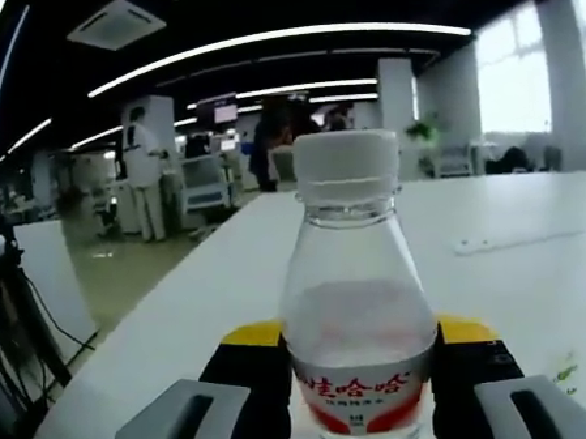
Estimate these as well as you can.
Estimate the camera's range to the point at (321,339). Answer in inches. 3.2 in
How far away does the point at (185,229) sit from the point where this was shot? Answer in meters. 3.348 m
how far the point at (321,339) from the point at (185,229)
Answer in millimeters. 3547 mm
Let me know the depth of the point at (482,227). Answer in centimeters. 41.1 cm
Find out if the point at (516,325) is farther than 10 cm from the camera Yes
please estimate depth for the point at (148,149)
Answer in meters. 2.831 m
